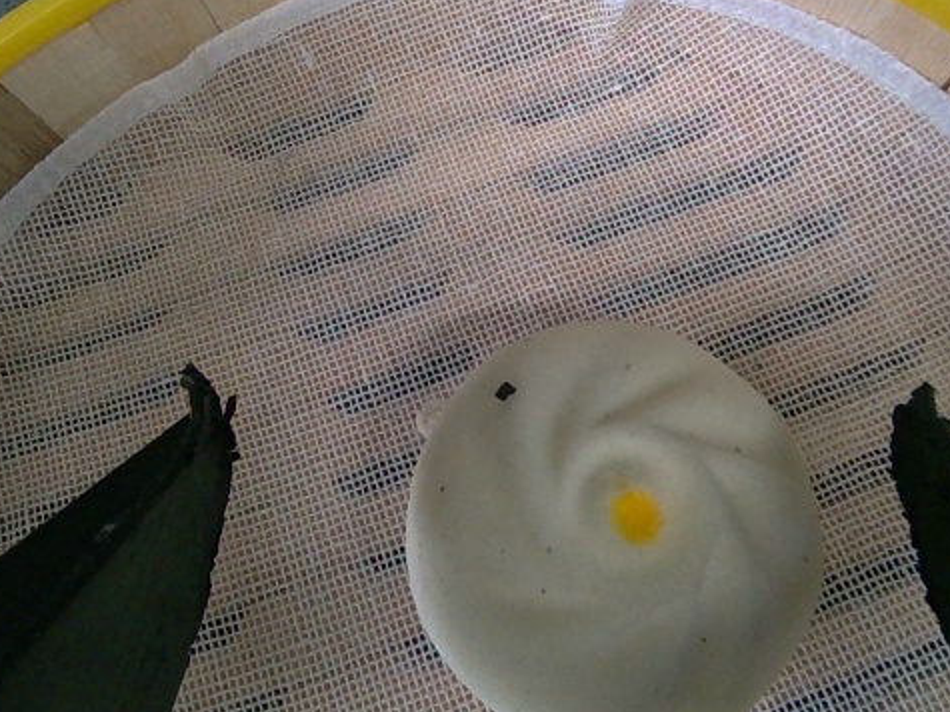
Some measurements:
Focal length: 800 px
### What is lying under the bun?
It is a white mesh cloth.

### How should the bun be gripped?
Gently, from the sides, without squeezing

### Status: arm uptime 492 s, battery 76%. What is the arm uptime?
492 s

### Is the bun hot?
I can't tell its temperature from a photo.

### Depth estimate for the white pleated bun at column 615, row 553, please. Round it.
~9 centimeters

